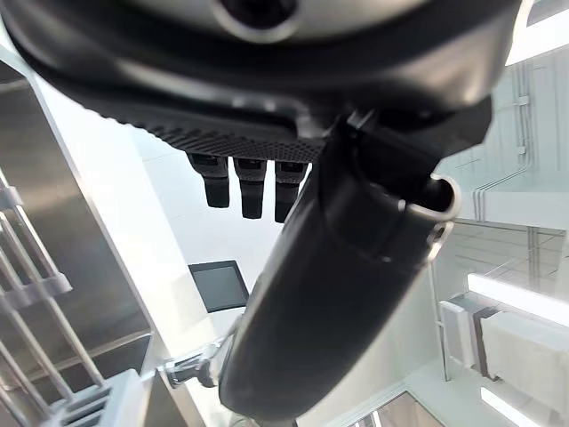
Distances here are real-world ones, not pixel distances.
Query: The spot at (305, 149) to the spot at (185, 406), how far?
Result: 54.3 cm.
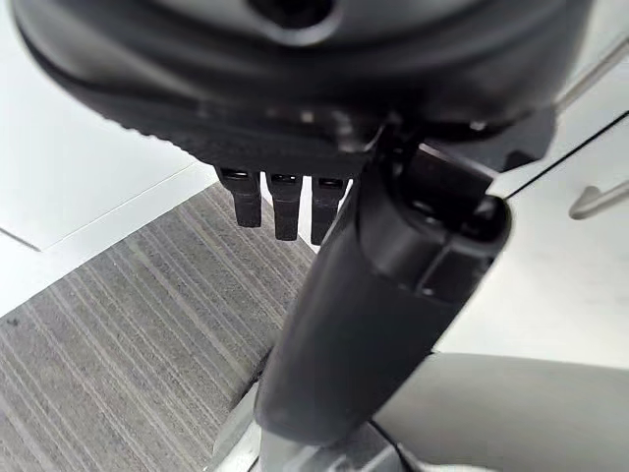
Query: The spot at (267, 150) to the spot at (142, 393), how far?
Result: 66.7 cm.
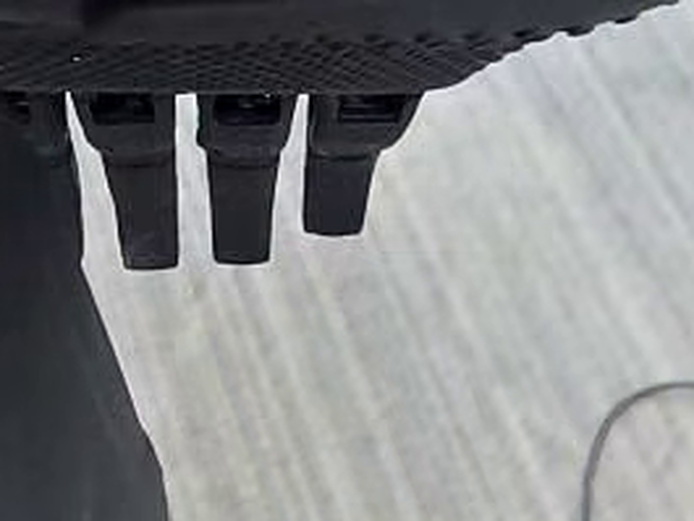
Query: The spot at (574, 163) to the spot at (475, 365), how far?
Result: 21.1 cm.
